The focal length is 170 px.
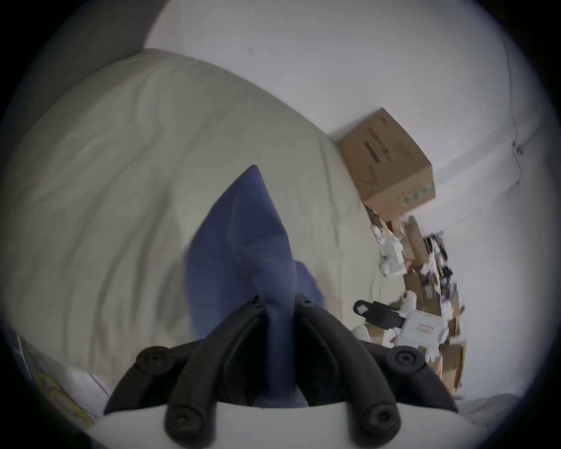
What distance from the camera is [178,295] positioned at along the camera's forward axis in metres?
0.199

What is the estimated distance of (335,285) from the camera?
0.434 m

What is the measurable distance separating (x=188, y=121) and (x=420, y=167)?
41.72 inches

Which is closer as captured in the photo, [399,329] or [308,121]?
[399,329]

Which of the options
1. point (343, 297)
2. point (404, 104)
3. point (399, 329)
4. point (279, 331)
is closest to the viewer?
point (279, 331)

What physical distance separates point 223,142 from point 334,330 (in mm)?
468

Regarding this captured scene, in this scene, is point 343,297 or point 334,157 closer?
point 343,297

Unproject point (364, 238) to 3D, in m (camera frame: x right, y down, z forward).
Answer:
(0.398, 0.061, 0.731)

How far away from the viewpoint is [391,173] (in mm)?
805

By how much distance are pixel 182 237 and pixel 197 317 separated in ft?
0.424

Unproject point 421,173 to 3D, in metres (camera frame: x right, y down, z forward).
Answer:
(0.789, -0.289, 0.685)

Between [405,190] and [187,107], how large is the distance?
1155 millimetres

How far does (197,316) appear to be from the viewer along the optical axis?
19.1 cm

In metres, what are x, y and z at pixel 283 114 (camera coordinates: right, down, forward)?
(0.018, -0.642, 0.826)

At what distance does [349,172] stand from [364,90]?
603 mm

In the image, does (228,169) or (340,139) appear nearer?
(228,169)

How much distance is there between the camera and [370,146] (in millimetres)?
946

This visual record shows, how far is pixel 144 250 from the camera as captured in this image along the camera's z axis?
0.191 m

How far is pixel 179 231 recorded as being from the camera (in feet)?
0.794

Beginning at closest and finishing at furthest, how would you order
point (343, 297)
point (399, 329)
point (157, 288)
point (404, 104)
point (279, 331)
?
point (279, 331) → point (157, 288) → point (399, 329) → point (343, 297) → point (404, 104)

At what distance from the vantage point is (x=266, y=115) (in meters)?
0.658

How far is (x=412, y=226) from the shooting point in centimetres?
151.1

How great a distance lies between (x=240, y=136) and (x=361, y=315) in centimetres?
59.1
